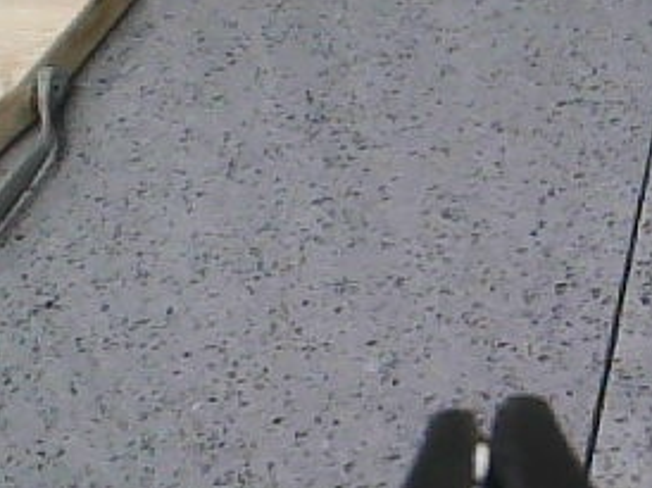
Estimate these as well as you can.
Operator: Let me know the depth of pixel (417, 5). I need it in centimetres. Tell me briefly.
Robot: The distance between the lens and pixel (417, 5) is 43.2 cm.
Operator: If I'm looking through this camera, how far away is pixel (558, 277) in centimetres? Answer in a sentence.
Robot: Seen from the camera, pixel (558, 277) lies at a depth of 32.7 cm.
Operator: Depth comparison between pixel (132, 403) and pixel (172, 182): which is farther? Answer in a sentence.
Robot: As for pixel (132, 403) and pixel (172, 182), the farther away is pixel (172, 182).
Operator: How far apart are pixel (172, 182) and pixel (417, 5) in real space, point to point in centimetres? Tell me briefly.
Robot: From pixel (172, 182) to pixel (417, 5) it is 11.5 cm.
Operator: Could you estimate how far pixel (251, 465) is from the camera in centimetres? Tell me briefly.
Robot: Pixel (251, 465) has a depth from the camera of 31.0 cm.
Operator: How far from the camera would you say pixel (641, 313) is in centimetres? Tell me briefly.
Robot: The photo places pixel (641, 313) at a depth of 31.2 cm.
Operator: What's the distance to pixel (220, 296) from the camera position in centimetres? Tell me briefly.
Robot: Pixel (220, 296) appears at a camera distance of 35.2 cm.
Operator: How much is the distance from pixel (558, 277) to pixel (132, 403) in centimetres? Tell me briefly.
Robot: Between pixel (558, 277) and pixel (132, 403), the distance is 12.2 cm.
